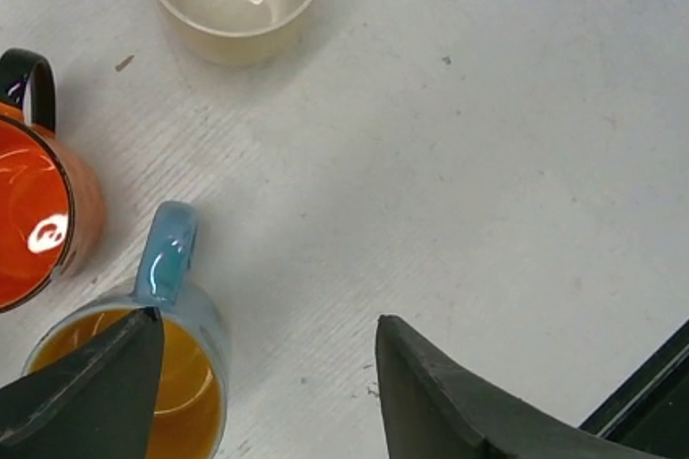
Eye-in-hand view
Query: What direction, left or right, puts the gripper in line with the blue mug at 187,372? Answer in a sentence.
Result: The blue mug at 187,372 is positioned to the gripper's left.
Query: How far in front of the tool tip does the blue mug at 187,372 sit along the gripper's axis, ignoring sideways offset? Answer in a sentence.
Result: Only counting the approach direction, the blue mug at 187,372 is forward of the fingertip plane by 9.6 centimeters.
